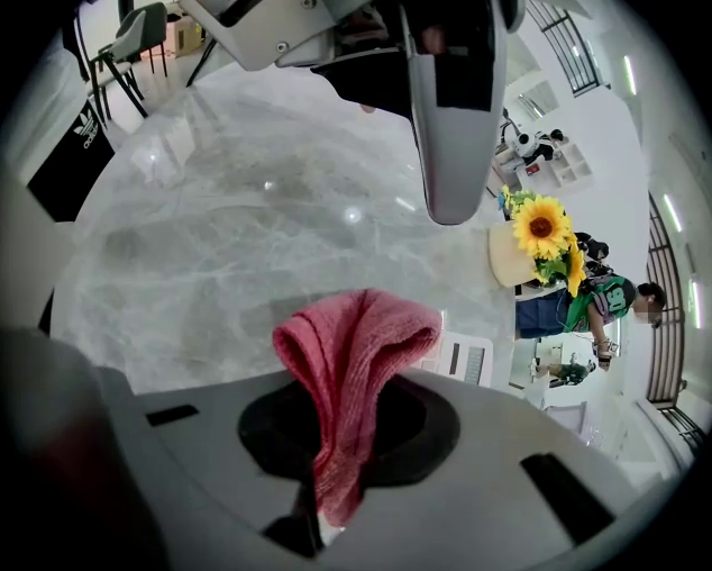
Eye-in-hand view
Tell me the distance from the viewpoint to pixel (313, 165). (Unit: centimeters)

12.7 centimeters from the camera.

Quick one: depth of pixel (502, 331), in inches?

It's roughly 10.4 inches from the lens.

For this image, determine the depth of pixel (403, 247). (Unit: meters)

Roughly 0.162 meters.

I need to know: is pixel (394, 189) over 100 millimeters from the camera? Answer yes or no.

yes

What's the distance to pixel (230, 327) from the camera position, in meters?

Roughly 0.090 meters.

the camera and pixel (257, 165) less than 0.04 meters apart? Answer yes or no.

no

